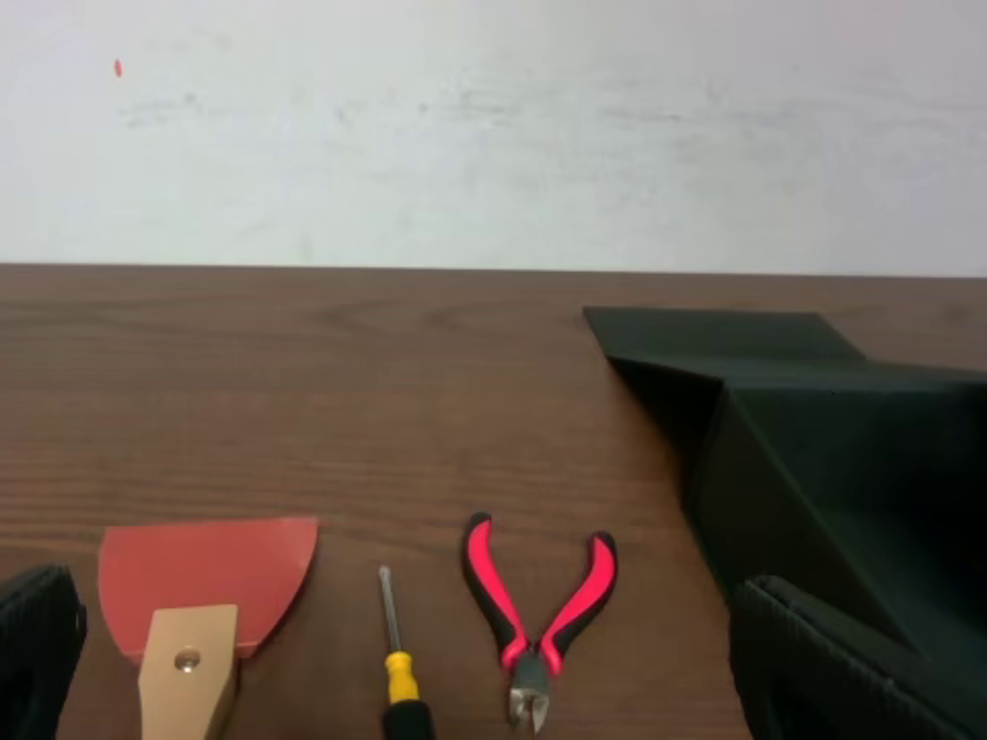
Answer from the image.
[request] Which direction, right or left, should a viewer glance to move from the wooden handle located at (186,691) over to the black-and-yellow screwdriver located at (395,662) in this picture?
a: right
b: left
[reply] a: right
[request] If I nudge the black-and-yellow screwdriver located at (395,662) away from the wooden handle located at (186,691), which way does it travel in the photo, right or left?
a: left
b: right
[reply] b: right
